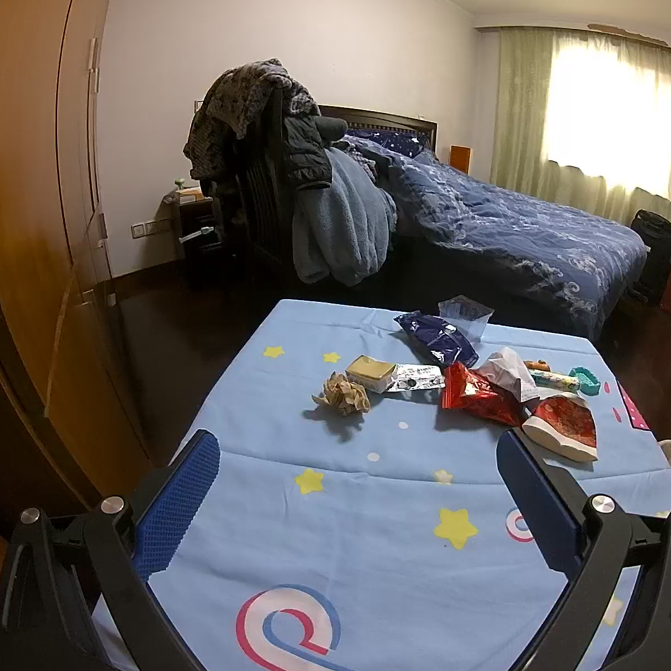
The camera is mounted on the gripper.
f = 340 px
To stop the red foil wrapper from being pushed sideways into the crumpled brown paper ball, which side of the red foil wrapper should a stopper go on, right or left, as the camera sees it?
left

Hit the dark blue bag at (437, 336) from its right side, as seen in the image: would it move toward the picture's middle?
yes

If I'm facing the camera, should I look to my right or left of the red foil wrapper to find the crumpled brown paper ball?
right

